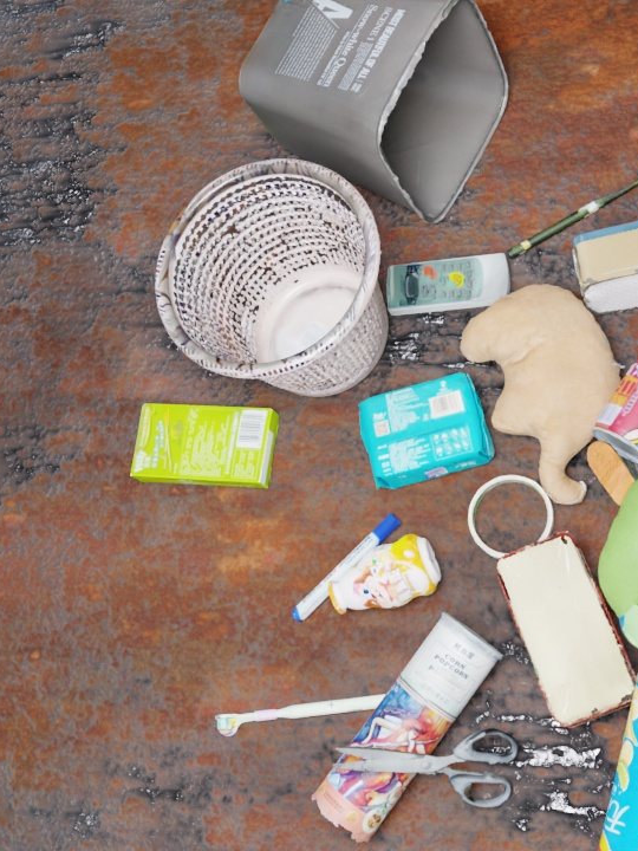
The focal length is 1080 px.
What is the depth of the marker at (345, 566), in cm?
111.3
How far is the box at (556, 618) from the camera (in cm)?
101.2
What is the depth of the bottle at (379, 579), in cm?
107.7
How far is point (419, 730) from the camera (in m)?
0.991
